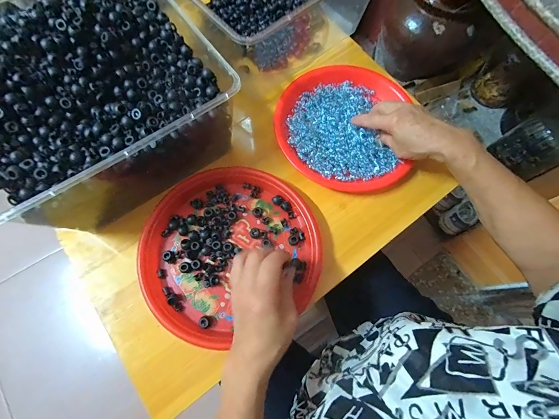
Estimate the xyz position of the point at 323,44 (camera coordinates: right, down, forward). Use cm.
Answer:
(8.4, -31.2, 53.3)

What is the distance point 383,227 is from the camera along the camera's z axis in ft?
1.401

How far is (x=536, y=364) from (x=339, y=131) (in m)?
0.351

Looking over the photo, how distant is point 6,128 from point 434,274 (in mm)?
1075

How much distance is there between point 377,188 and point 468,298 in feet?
2.431

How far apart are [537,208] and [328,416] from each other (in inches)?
13.02

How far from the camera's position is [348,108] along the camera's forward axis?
46.5 cm

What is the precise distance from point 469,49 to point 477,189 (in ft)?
3.007

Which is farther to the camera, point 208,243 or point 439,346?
point 208,243

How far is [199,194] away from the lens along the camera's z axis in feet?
1.376

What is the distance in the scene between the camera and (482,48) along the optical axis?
0.945 metres

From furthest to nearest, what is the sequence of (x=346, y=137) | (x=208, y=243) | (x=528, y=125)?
(x=528, y=125) > (x=346, y=137) > (x=208, y=243)

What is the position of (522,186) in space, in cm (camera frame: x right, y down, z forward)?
(29.3, -2.7, 34.0)

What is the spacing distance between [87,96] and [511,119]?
1.275 m

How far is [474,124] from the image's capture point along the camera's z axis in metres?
1.023

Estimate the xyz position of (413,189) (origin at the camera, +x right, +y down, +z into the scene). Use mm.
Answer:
(210, -31, 440)

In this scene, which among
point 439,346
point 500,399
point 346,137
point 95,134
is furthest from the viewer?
point 346,137

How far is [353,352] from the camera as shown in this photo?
364 mm

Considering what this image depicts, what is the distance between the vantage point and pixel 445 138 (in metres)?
0.352

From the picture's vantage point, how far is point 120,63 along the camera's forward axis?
369 millimetres

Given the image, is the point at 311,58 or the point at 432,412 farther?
the point at 311,58

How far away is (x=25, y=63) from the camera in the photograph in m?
0.333

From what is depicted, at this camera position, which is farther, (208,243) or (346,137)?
(346,137)
